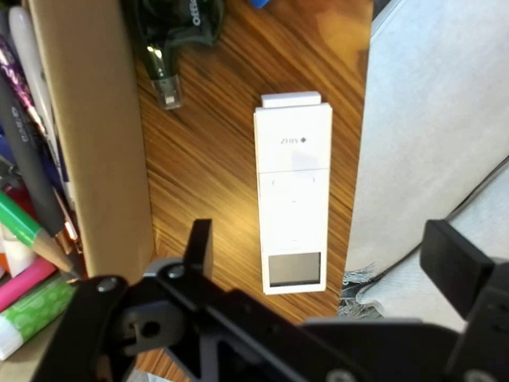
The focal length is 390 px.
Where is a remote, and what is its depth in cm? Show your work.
Pixel: (294, 212)
Edges: (257, 194), (329, 191)
Apparent size = √((329 - 257)² + (194 - 191)²) = 72 px
Actual size ≈ 4.3 cm
Distance from the camera = focal length × actual size / apparent size = 390 × 4.3 / 72 = 23.3 cm
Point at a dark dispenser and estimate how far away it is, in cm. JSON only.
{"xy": [183, 26], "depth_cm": 19.2}
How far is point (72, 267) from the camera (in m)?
0.167
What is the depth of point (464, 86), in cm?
51.7
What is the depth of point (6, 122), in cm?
16.5
